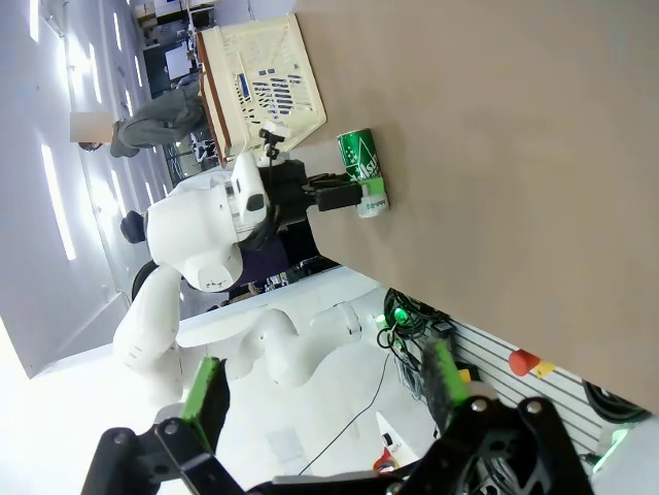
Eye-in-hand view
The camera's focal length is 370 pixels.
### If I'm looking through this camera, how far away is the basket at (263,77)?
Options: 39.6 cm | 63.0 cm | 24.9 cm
63.0 cm

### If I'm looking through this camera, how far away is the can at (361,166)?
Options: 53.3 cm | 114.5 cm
53.3 cm

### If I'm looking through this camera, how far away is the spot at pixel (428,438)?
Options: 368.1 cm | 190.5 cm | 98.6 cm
98.6 cm

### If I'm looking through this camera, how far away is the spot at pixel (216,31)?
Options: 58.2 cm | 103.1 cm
58.2 cm

